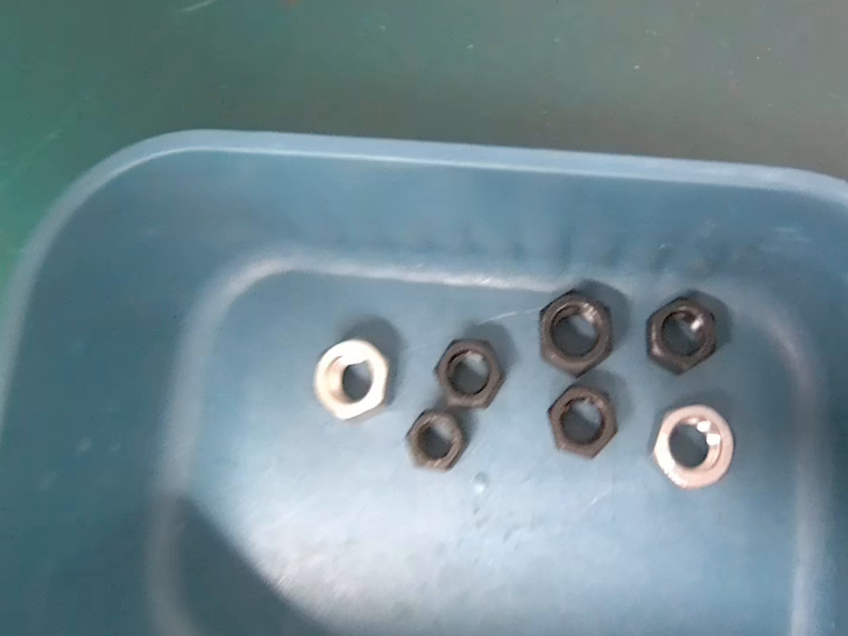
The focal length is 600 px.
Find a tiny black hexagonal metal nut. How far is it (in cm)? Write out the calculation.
Location: (683, 349)
Opposite edges: (665, 305), (697, 364)
Size in the image = sqrt((697 - 665)**2 + (364 - 305)**2) = 67 px
Real size ~ 2.1 cm
Distance = focal length * real size / size in the image = 600 * 2.1 / 67 = 18.8 cm
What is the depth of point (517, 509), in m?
0.205
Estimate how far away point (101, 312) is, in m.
0.177
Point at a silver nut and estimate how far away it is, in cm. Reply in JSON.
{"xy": [353, 352], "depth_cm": 20.3}
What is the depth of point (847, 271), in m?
0.170
